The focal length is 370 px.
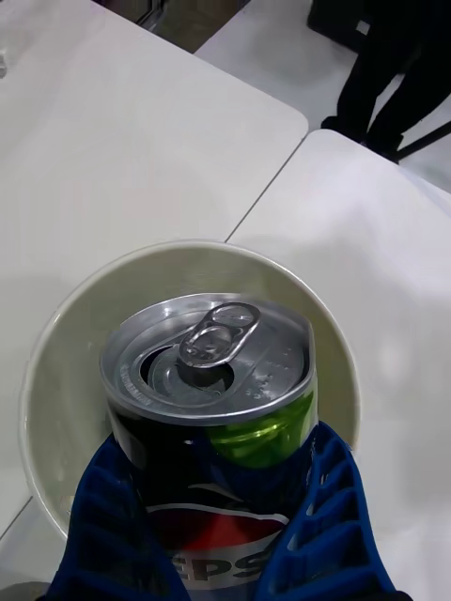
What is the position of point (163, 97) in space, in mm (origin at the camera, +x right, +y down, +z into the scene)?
(-101, -340, 607)

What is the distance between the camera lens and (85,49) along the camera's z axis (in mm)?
632

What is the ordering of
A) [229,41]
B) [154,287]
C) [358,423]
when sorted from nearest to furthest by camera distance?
[358,423]
[154,287]
[229,41]

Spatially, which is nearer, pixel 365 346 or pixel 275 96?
pixel 365 346

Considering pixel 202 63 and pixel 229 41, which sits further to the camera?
pixel 229 41

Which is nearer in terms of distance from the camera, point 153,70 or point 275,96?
point 153,70

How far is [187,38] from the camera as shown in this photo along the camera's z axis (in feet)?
5.494

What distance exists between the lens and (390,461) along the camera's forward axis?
0.432 metres

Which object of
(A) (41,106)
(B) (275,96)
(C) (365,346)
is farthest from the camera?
(B) (275,96)

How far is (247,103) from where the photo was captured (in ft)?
2.026

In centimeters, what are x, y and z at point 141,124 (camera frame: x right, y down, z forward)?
(-13.2, -28.3, 58.3)

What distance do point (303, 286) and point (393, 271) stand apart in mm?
329

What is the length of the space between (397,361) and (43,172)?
0.562 metres

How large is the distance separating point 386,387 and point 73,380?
1.227 ft

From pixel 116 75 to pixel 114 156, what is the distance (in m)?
0.173

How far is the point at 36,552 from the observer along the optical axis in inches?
14.71

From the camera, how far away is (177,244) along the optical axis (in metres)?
0.258

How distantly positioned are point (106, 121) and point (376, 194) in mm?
438

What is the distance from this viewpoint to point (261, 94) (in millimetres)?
630

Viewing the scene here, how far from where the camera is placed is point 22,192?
523 millimetres

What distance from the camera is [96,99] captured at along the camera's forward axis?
595mm

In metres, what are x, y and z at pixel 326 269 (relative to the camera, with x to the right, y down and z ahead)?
(0.143, -0.047, 0.517)

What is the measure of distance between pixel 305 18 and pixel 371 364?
204.9cm
